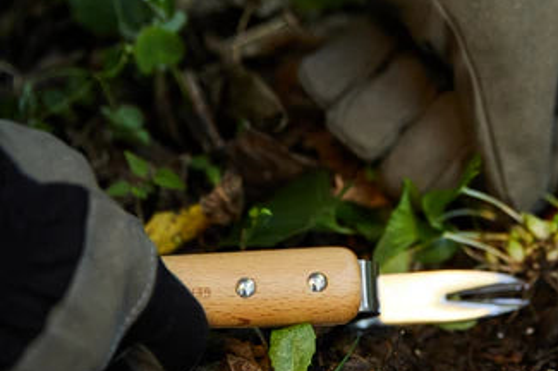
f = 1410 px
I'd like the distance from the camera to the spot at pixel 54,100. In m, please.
0.725
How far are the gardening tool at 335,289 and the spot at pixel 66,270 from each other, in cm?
12.1
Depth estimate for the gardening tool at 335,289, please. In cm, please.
59.0
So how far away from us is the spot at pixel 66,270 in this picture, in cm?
51.5
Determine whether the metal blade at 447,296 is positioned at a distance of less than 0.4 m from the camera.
no
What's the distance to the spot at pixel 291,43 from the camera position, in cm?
79.9
